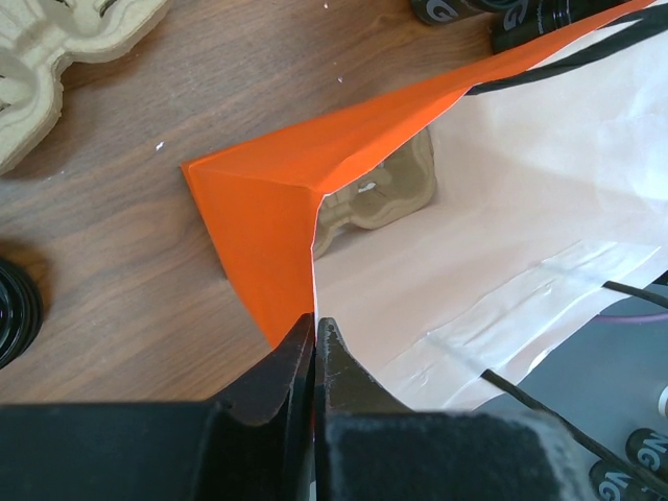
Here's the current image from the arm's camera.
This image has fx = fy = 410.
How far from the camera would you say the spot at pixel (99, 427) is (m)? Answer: about 0.032 meters
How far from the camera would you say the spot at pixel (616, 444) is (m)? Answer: about 0.671 meters
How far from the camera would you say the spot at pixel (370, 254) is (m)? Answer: about 0.383 meters
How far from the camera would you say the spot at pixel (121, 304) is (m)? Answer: about 0.342 meters
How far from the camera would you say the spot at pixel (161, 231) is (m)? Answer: about 0.345 meters
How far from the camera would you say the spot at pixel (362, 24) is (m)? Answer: about 0.383 meters
